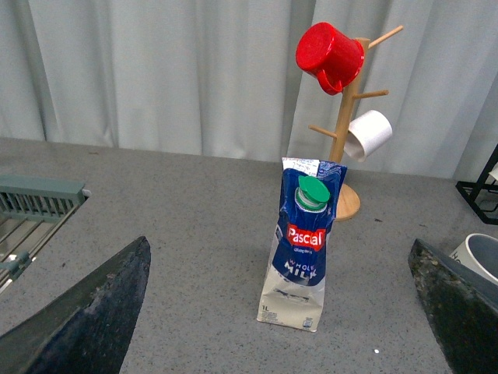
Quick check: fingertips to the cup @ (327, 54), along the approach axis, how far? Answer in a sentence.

In the gripper's forward direction, the gap from the tips to the cup @ (327, 54) measures 13.7 inches.

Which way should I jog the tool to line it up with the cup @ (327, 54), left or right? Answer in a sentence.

Relative to the end effector, the cup @ (327, 54) falls on the right.

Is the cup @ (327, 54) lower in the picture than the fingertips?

No.

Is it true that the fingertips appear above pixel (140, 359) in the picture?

Yes.

